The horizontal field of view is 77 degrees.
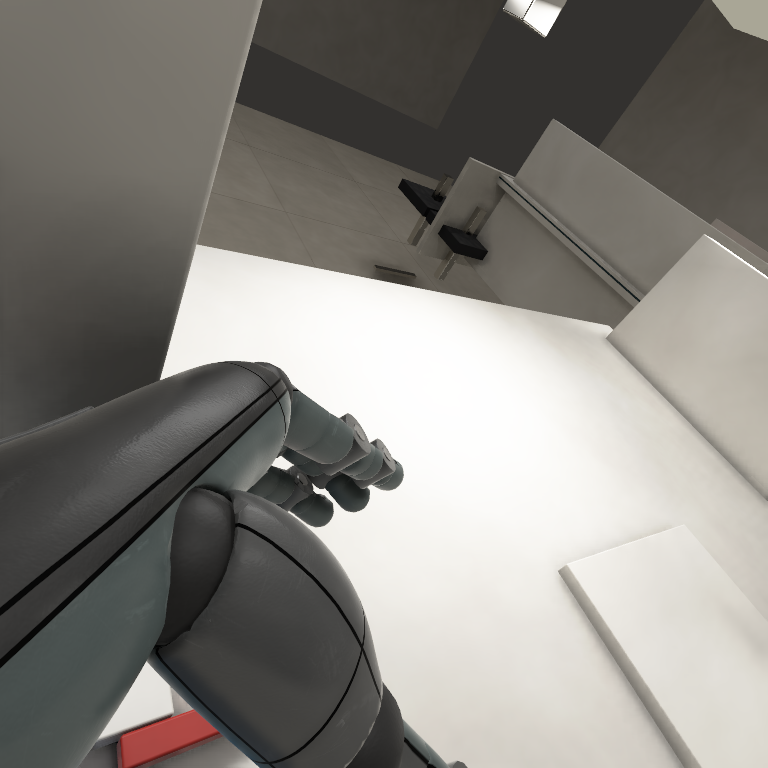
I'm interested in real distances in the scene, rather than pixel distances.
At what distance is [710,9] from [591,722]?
745.3 centimetres

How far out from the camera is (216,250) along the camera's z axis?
0.726m

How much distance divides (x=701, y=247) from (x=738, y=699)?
3.157 ft

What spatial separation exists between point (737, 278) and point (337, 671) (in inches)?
50.96

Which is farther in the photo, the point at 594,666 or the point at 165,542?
the point at 594,666

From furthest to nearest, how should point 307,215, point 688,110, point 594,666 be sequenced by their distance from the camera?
point 688,110, point 307,215, point 594,666

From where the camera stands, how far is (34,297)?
0.121 metres

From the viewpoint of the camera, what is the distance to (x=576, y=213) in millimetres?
2227

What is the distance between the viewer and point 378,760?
9.5 centimetres

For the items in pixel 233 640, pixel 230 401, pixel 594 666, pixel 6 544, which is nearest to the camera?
pixel 6 544

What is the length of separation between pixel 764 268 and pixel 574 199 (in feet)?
2.794

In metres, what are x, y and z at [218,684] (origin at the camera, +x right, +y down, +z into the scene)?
(-0.027, 0.049, 0.079)

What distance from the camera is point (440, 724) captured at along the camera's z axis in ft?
1.253

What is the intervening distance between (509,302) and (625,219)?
25.90 inches

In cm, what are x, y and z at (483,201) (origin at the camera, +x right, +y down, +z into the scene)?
(53.7, -98.6, 261.5)

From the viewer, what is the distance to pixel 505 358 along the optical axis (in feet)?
3.032

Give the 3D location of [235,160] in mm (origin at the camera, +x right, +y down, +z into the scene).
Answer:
(-1058, -1593, 3451)

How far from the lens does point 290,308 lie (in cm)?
70.6

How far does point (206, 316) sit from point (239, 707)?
0.577m

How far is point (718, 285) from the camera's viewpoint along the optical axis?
1.101 meters

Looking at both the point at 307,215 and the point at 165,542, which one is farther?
the point at 307,215

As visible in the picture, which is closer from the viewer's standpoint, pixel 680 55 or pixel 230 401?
pixel 230 401

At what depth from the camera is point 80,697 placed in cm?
5.7
